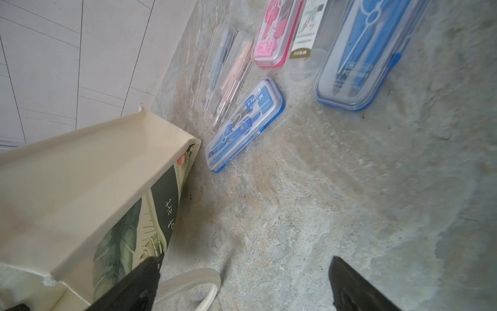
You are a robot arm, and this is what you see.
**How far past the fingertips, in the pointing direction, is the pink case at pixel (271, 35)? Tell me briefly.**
18.5 centimeters along the approach axis.

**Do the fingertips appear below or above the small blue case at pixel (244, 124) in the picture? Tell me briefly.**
In the picture, the fingertips are below the small blue case at pixel (244, 124).

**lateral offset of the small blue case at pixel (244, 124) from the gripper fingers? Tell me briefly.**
Best guess: 0.2 centimeters right.

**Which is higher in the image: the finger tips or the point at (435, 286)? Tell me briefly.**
In the image, the finger tips appear higher than the point at (435, 286).

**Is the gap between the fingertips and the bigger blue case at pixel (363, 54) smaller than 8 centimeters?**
no

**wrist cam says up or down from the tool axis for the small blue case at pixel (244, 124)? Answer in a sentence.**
Nudge it up.

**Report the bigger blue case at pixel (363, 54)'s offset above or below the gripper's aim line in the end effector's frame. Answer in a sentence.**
Shift 9.8 centimeters up.

